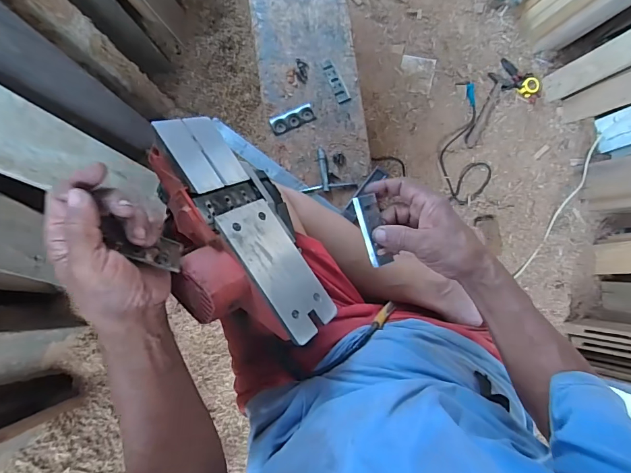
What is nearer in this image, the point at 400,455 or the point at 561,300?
the point at 400,455

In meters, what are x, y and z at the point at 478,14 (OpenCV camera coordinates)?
(0.590, -0.802, 1.334)

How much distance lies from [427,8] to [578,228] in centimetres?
95.4

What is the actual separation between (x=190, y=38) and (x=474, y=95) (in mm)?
937

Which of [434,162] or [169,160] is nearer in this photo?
[169,160]

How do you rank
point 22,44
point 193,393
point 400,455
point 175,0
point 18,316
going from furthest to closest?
point 175,0 > point 18,316 > point 22,44 > point 193,393 > point 400,455

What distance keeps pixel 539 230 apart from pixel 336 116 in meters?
0.953

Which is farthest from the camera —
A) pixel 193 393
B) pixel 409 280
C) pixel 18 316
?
pixel 18 316

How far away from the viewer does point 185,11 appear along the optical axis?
1204 millimetres

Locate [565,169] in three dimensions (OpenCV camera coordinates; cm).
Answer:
(89.6, -24.0, 128.9)

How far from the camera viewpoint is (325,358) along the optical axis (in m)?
0.504

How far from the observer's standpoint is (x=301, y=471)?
1.177ft

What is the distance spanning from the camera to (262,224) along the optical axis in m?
0.453

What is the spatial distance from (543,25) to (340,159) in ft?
3.649

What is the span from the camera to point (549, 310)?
4.058 ft

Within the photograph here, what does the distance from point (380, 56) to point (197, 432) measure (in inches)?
52.41

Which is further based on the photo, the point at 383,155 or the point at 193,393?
the point at 383,155

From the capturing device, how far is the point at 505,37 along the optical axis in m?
1.319

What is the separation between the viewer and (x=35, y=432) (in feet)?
2.571

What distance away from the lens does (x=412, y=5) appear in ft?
4.411

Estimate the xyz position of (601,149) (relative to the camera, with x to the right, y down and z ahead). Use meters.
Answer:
(1.022, -0.312, 1.274)

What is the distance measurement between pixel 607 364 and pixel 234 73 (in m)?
1.473

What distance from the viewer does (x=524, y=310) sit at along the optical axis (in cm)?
38.8
